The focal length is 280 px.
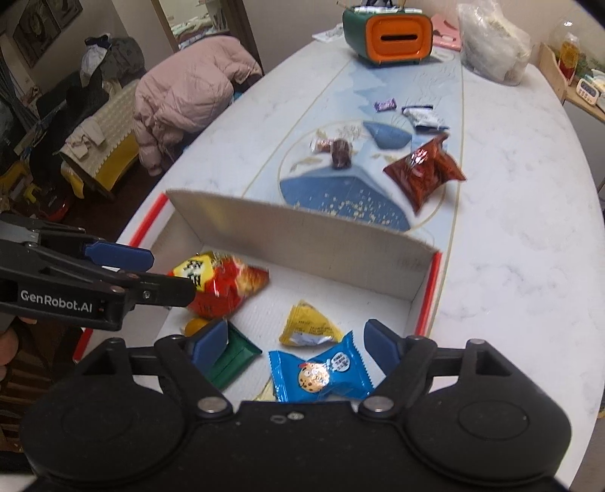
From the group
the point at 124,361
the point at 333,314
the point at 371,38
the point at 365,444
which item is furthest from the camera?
the point at 371,38

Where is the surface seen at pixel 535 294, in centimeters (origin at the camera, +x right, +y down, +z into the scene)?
(29.1, 4.4, 25.1)

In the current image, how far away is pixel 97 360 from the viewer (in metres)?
0.068

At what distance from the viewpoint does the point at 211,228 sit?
0.318m

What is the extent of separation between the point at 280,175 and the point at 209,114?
721 millimetres

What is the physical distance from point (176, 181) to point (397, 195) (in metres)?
0.367

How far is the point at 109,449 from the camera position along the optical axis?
1.38 inches

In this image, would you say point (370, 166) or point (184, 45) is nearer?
point (370, 166)

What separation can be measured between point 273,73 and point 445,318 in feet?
2.209

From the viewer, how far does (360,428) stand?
0.050 meters

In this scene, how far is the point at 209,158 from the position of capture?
1.533 feet

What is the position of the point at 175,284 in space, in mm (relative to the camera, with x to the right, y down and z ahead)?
(-72, 15, 154)

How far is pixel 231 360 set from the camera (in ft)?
0.900

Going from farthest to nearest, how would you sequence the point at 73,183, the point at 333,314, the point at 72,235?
the point at 73,183 > the point at 333,314 > the point at 72,235

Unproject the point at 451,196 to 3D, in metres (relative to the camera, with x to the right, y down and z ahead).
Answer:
(0.212, -0.084, 0.340)

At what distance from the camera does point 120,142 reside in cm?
147.2

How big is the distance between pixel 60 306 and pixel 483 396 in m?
0.145

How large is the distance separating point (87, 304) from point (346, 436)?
10.7 centimetres

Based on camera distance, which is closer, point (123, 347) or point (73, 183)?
point (123, 347)

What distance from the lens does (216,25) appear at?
7.423 feet

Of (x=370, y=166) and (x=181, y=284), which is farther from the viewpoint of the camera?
(x=370, y=166)

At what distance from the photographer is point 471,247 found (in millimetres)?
300

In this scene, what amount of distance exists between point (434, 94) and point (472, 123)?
0.116 meters
